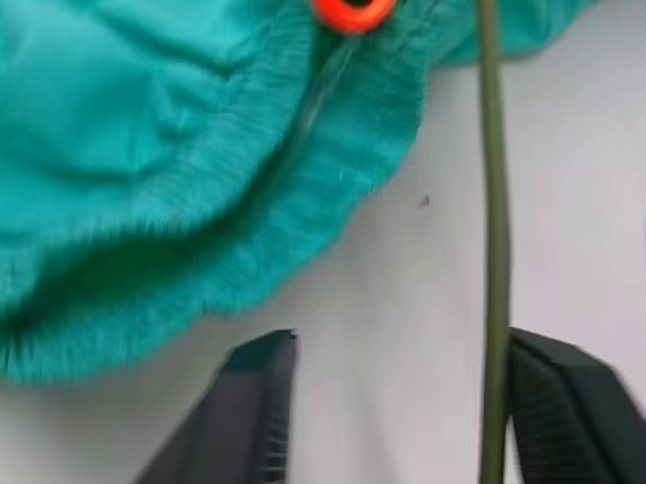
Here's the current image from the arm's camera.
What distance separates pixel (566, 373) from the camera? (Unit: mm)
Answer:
It's about 75 millimetres away.
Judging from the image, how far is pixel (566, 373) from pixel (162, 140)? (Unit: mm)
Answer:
Around 99 millimetres.
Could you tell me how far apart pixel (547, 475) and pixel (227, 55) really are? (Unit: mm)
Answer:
Just about 109 millimetres.
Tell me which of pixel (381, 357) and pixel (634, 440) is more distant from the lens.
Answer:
It would be pixel (381, 357).
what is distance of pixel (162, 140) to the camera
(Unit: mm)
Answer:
That's 139 millimetres.
